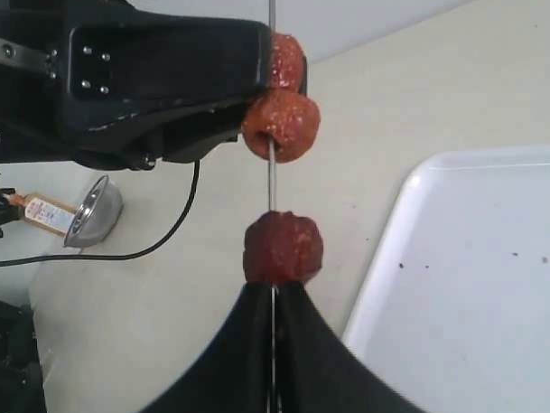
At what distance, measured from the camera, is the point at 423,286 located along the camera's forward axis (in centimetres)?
32.0

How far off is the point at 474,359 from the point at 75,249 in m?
1.497

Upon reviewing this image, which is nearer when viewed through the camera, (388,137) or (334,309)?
(334,309)

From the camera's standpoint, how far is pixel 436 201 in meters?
0.348

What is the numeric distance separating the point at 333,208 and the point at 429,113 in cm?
12.7

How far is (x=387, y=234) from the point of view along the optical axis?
362 mm

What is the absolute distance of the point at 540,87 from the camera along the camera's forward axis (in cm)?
32.5

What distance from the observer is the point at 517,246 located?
279 millimetres

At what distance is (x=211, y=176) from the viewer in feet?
2.593

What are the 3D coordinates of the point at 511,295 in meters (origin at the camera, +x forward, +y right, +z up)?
(0.268, 0.139, -0.052)

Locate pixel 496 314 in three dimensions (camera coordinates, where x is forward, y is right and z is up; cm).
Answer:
(27.0, 13.1, -6.4)

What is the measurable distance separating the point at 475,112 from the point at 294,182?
0.230m

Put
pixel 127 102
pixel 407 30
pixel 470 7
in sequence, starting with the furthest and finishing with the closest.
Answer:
pixel 407 30
pixel 470 7
pixel 127 102

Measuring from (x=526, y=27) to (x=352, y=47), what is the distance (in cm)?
25.7

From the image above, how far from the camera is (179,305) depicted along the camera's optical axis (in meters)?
0.637

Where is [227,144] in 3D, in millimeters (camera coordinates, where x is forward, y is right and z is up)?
(808, -87, 114)

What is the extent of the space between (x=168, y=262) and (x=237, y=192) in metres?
0.188

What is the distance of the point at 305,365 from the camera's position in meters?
0.079

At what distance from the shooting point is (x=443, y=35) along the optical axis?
0.447 m

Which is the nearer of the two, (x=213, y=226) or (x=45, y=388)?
(x=213, y=226)

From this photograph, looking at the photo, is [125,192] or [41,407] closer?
[41,407]

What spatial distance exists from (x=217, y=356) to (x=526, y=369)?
0.733 feet

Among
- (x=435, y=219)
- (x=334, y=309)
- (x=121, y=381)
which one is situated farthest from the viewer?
(x=121, y=381)
